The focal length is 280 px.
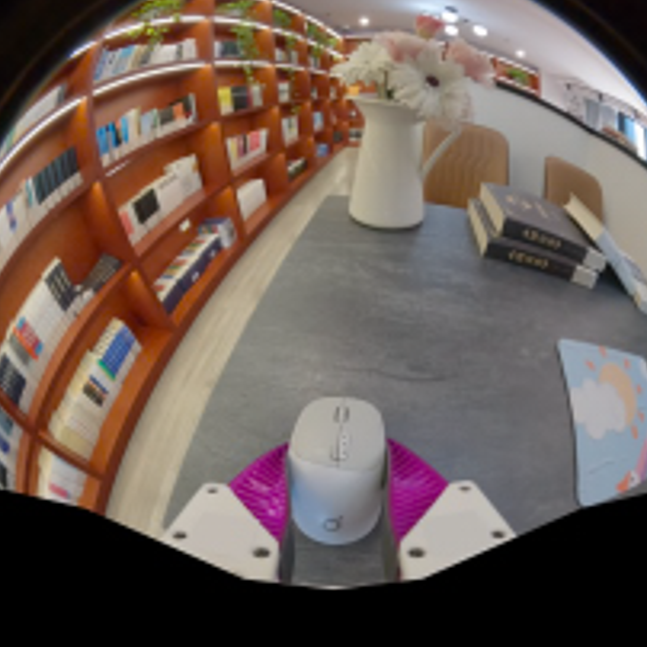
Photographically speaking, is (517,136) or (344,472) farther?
(517,136)

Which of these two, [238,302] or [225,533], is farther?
[238,302]

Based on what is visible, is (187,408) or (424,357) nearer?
(424,357)

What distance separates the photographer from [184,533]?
6.2cm

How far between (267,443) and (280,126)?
7.907ft

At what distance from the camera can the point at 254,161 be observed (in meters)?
1.751

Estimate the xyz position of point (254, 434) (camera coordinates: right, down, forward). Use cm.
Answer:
(-5.8, 9.1, 21.5)

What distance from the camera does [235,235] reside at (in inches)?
69.51

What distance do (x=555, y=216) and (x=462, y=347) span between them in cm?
36.6

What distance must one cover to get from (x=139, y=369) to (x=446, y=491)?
1.399 meters

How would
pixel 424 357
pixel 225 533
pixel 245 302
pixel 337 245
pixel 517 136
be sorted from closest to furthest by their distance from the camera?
pixel 225 533 → pixel 424 357 → pixel 337 245 → pixel 517 136 → pixel 245 302

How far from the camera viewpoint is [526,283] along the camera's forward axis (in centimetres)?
31.4

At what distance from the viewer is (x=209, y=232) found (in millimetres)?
1662

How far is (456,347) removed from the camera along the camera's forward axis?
10.04 inches

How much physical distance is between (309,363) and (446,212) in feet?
1.301

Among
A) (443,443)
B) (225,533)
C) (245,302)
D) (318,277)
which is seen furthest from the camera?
(245,302)

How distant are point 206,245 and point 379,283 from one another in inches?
60.62

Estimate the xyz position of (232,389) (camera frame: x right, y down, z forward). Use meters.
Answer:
(-0.085, 0.060, 0.246)

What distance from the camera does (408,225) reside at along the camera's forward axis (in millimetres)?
406

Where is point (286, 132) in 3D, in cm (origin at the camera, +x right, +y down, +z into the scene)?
(-36.4, -180.5, 217.7)

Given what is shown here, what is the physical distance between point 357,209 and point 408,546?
44.0 cm

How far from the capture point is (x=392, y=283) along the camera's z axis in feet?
1.066

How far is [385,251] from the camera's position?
0.373 m
